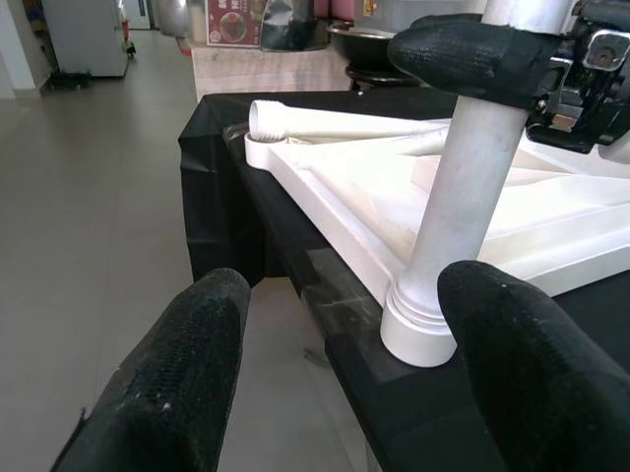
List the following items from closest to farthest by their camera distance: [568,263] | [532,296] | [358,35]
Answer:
[532,296] → [568,263] → [358,35]

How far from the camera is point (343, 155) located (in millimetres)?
456

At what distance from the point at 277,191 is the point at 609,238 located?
1.069ft

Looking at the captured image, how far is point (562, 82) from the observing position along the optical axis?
154 mm

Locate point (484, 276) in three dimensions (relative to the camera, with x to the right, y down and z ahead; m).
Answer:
(0.037, 0.009, 0.088)

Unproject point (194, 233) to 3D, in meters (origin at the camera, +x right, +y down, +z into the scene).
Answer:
(-0.269, -0.001, 0.872)

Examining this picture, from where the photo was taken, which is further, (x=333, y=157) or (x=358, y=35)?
(x=358, y=35)

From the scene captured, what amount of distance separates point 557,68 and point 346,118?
0.35 meters

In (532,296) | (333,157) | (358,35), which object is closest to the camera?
(532,296)

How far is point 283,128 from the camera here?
18.49 inches

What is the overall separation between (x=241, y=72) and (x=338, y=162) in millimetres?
963

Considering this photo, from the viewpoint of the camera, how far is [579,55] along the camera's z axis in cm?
14.8

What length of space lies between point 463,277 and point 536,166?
0.51m

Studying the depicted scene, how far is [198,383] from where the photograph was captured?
0.211 ft

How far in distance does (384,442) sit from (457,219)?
0.13 m

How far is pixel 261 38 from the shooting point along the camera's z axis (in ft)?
4.13

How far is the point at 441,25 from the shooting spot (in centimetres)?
16.1

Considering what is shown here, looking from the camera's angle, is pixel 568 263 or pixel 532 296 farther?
pixel 568 263

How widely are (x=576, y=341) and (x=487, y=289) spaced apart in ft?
0.07

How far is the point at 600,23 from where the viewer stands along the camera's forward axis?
14.2 centimetres

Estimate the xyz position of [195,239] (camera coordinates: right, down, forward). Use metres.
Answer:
(-0.269, 0.012, 0.877)

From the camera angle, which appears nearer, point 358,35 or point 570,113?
point 570,113

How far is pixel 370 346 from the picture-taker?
0.879ft
